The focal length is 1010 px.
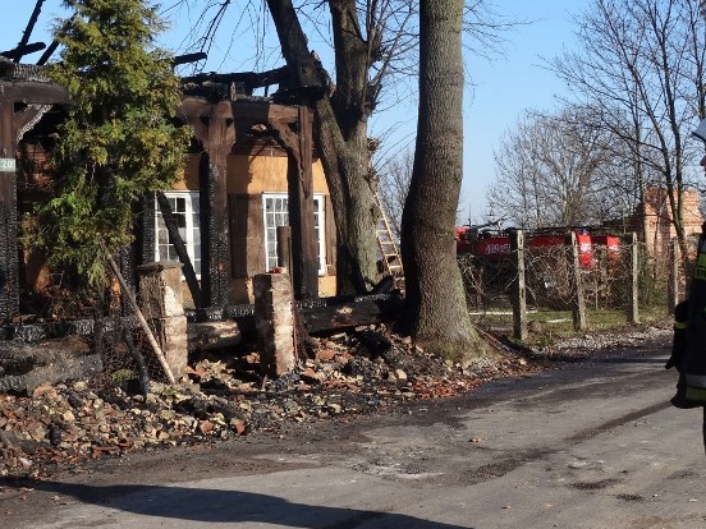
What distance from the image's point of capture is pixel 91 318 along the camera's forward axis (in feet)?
39.4

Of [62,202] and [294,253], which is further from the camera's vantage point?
[294,253]

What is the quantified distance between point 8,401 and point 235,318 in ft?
12.5

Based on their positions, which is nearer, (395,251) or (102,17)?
(102,17)

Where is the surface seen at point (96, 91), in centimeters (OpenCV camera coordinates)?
(-300, -203, 1192)

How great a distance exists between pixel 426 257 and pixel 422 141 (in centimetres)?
159

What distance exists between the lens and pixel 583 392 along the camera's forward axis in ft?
37.2

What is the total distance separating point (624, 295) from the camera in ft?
72.0

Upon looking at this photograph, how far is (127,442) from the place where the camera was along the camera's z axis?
9108mm

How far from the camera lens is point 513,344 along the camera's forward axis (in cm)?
1567

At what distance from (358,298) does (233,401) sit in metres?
4.71

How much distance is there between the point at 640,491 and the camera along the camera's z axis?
6608mm

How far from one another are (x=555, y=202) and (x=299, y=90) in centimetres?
2786

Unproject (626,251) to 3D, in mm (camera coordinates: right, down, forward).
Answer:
(5837, -287, 21478)

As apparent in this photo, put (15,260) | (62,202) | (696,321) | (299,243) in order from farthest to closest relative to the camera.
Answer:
(299,243), (15,260), (62,202), (696,321)

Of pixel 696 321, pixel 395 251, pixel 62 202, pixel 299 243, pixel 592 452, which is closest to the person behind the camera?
pixel 696 321

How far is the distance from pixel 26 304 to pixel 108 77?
573cm

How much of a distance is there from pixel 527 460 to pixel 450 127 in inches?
274

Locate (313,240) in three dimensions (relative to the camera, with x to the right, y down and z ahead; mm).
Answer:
(-724, -443, 18899)

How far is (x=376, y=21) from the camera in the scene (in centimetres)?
1904

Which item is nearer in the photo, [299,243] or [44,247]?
[44,247]

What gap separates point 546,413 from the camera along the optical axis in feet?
32.8

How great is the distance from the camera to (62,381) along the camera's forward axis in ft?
34.5
